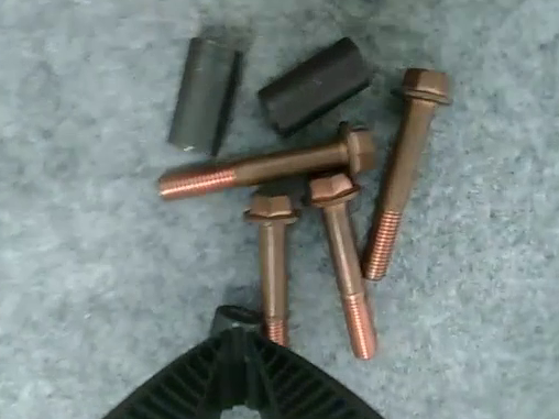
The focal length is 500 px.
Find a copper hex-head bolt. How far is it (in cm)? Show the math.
Location: (424, 86)
Endpoints: (385, 272), (431, 70)
Size in pixels = sqrt((431 - 385)^2 + (272 - 70)^2) = 207 px
Actual size: about 7.1 cm
Distance = focal length * actual size / size in pixels = 500 * 7.1 / 207 = 17.1 cm
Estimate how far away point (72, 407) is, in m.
0.194
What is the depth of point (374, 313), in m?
0.197
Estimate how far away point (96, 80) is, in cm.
16.7
